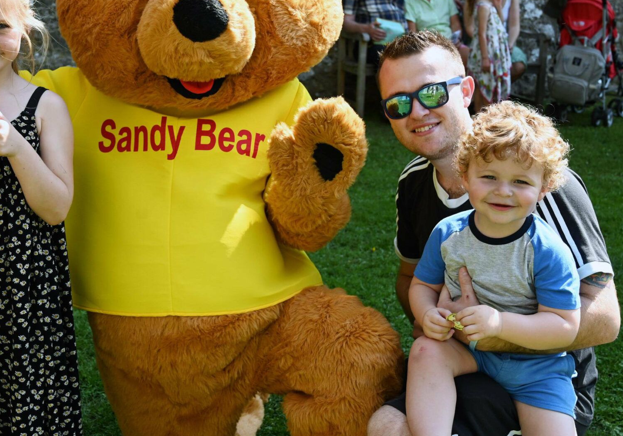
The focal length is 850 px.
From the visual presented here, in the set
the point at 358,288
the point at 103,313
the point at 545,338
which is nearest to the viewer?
the point at 545,338

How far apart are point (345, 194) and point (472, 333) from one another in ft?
1.92

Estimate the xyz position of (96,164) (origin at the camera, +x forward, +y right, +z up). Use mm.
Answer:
(2355, -603, 149)

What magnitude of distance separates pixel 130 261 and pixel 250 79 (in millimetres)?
589

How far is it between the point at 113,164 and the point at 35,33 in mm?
4710

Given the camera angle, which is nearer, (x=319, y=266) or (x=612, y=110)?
(x=319, y=266)

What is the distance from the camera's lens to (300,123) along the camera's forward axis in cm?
220

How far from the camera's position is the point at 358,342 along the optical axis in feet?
7.44

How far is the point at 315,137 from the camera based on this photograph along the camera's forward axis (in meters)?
2.18

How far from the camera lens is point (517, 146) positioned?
6.23ft

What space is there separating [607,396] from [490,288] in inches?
59.5

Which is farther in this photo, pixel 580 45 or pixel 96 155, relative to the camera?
pixel 580 45

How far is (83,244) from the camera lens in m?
2.35

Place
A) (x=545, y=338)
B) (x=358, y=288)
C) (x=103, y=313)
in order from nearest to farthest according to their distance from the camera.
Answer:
(x=545, y=338) < (x=103, y=313) < (x=358, y=288)

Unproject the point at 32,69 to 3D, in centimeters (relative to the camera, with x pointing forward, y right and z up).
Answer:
(248, -83, 44)

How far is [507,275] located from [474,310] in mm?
138

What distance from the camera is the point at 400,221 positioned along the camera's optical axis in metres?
2.51

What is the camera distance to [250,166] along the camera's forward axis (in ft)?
7.77

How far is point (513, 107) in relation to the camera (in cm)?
204

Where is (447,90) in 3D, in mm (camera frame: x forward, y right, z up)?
(2255, 358, 337)

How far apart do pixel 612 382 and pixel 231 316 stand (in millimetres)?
1799

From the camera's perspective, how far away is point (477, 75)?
7.85m

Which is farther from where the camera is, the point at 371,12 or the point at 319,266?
the point at 371,12
